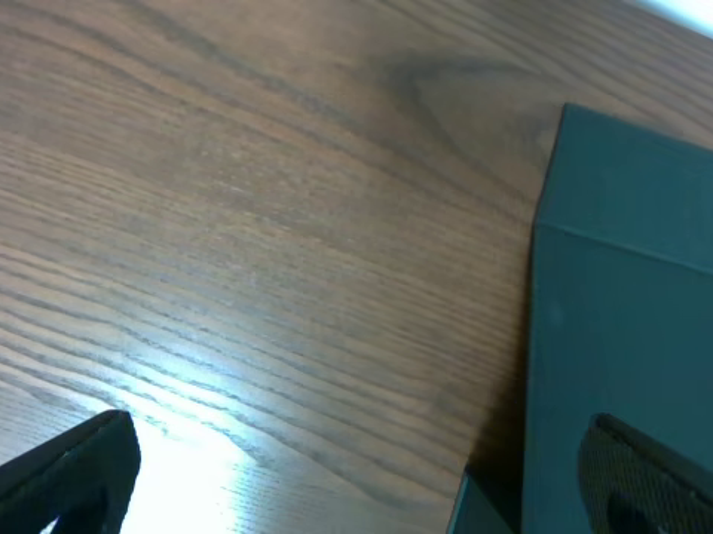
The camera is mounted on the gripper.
**Question:** teleop check: sideways distance from claw to the container at pixel (x=678, y=282)? Roughly is fine. Answer in a sentence.
**Answer:** The lateral offset of the container at pixel (x=678, y=282) from the gripper fingertips is 21 cm right.

**Question:** How far must the jaws travel forward to reach the level of the container at pixel (x=678, y=282)? Roughly is fine. Answer in a sentence.
**Answer:** The along-axis distance from the fingertips to the container at pixel (x=678, y=282) works out to 20 cm.

